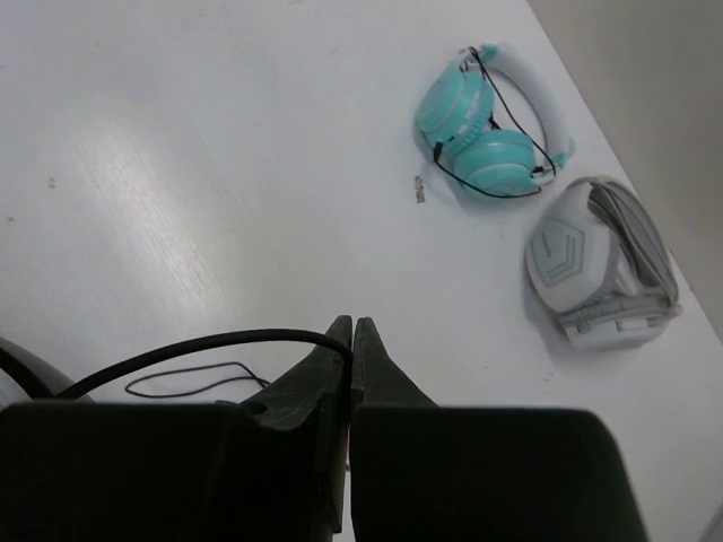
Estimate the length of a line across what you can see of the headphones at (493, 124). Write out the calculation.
Actual size ≈ 17.1 cm
Endpoints: (443, 74), (550, 181)
Apparent size = √((550 - 443)² + (181 - 74)²) = 151 px
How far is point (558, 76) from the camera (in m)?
0.594
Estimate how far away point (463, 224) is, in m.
0.496
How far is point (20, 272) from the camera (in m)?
0.337
